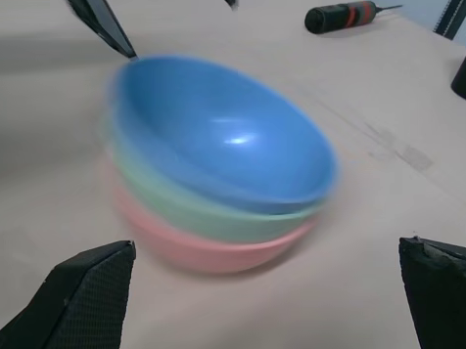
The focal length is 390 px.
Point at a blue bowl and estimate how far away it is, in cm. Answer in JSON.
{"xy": [243, 165], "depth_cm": 29.1}
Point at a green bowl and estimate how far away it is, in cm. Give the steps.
Position in the image: (212, 220)
Endpoints: (119, 171), (291, 230)
Size in pixels = sqrt((291 - 119)^2 + (230 - 171)^2) = 182 px
True size ≈ 9.8 cm
Depth = focal length * true size / size in pixels = 390 * 9.8 / 182 = 21.0 cm
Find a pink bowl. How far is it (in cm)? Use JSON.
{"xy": [189, 251], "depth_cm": 21.1}
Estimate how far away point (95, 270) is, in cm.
7.6
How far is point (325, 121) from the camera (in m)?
0.405
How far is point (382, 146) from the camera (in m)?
0.390
